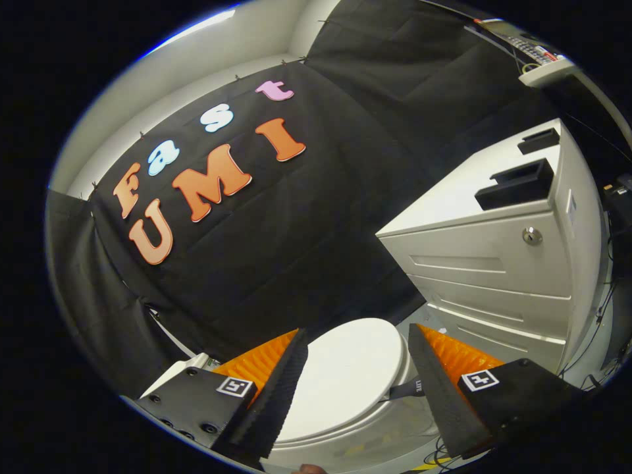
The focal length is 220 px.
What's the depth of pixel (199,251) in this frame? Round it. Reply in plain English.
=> I'd say 97cm.
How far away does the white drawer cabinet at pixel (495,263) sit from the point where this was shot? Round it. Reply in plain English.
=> It's 17cm away.
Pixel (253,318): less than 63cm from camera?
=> nope
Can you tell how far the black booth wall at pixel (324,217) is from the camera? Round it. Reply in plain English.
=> About 106cm.
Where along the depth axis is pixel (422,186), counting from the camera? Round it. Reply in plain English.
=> Roughly 110cm.
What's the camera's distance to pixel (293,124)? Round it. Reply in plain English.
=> Approximately 108cm.
